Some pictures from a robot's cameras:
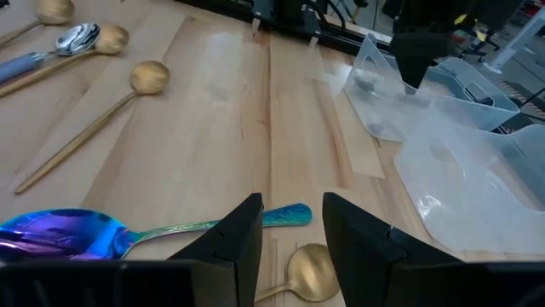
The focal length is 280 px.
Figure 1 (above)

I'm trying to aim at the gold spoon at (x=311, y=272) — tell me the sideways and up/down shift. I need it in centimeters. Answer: 1.8 cm right and 9.1 cm down, roughly.
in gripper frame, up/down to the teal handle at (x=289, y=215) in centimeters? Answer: Nudge it 7.5 cm down.
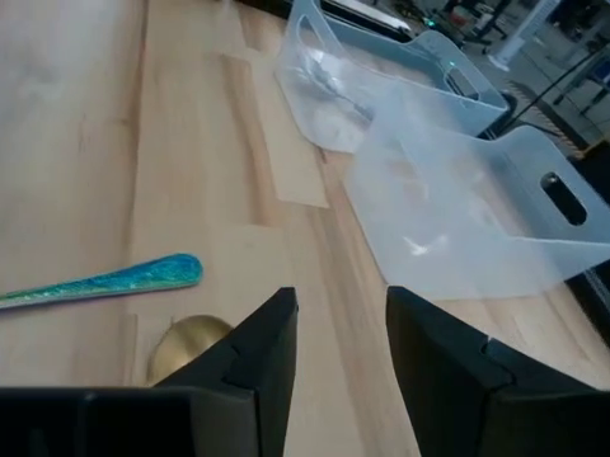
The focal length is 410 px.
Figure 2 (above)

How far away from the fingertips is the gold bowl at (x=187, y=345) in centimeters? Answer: That's about 10.2 cm.
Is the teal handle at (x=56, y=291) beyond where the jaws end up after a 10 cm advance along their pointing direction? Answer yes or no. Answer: no
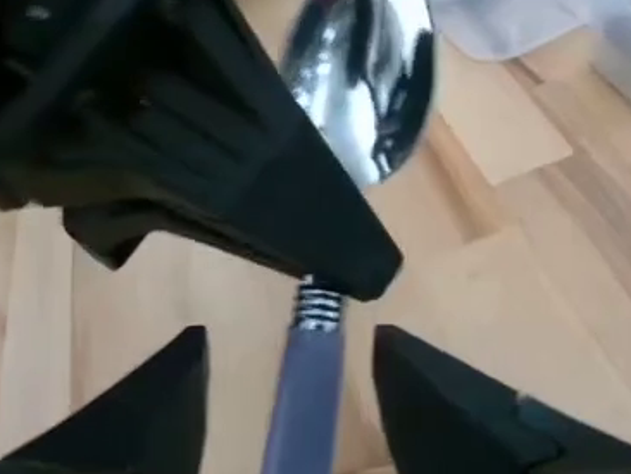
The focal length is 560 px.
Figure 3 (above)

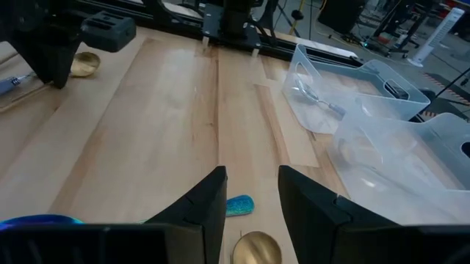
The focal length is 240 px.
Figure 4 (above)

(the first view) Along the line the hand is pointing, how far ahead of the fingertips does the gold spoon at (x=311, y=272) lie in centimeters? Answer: The gold spoon at (x=311, y=272) is 5.9 cm ahead.
